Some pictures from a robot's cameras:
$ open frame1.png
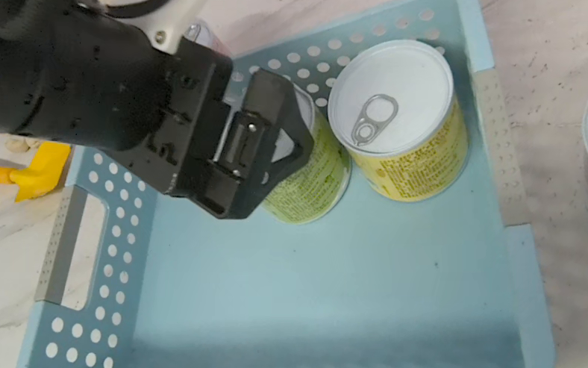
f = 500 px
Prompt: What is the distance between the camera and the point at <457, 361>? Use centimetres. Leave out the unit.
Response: 27.9

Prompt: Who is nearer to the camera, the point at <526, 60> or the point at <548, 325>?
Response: point at <548, 325>

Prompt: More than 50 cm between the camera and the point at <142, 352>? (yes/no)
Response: No

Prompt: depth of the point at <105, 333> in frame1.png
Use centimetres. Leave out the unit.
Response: 36.1

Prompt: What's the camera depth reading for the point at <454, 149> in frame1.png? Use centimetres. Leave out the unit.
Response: 30.4

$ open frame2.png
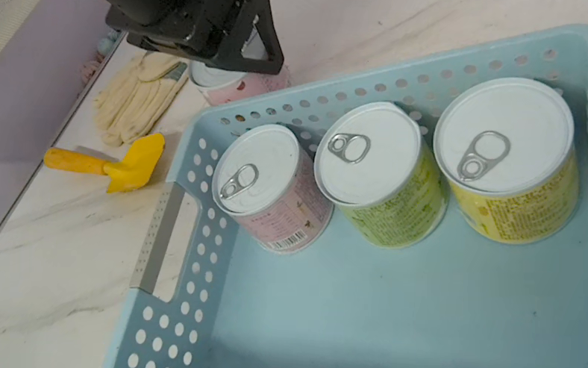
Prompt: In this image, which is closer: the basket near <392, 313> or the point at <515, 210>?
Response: point at <515, 210>

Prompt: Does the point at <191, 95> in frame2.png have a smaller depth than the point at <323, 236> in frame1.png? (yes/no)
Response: No

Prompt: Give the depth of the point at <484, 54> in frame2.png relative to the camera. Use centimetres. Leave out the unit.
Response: 30.4

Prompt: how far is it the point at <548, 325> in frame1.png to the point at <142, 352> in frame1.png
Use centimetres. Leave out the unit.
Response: 28.5

